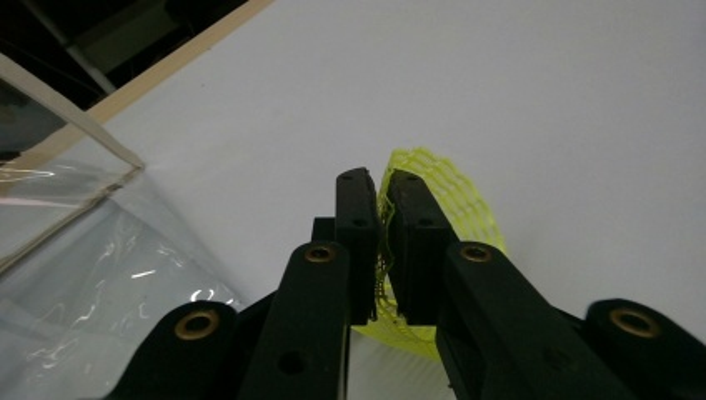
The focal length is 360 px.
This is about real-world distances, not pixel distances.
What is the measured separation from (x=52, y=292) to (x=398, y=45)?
0.26 metres

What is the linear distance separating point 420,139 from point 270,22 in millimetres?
219

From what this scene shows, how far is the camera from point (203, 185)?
21.7 cm

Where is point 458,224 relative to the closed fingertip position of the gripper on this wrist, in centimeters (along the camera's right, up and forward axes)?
(3.6, -0.4, 4.5)

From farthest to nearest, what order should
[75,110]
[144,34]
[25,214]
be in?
[144,34]
[25,214]
[75,110]

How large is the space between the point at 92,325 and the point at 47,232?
0.283 feet

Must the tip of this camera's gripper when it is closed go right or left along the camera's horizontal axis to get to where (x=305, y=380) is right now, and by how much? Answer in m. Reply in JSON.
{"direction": "left", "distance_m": 0.016}

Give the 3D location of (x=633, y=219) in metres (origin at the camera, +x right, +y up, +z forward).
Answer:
(0.111, -0.008, 0.140)

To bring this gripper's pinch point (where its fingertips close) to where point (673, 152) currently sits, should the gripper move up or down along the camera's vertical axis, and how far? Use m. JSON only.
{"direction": "up", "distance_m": 0.027}

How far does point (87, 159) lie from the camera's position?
0.881 ft

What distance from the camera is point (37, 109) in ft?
0.64

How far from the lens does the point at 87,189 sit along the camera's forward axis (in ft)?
0.75

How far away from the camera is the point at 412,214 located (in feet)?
0.28

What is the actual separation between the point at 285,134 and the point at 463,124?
10.7 cm

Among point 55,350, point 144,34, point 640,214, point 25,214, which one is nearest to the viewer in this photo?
point 640,214

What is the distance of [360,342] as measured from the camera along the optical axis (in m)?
0.14

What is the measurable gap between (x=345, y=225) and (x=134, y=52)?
5.465ft

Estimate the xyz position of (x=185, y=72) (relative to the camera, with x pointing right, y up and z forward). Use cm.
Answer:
(-14.6, 11.1, 31.5)

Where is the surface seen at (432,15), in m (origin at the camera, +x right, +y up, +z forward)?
(0.060, 0.136, 0.267)

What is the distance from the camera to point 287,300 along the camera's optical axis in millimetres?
60

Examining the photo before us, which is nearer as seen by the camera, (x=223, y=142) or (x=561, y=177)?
(x=561, y=177)

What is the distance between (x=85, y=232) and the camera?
217 mm

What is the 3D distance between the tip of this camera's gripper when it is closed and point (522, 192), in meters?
0.08

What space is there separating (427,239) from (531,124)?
0.14 meters

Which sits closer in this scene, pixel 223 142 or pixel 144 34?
pixel 223 142

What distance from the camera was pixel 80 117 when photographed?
0.679 feet

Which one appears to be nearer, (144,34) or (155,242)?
(155,242)
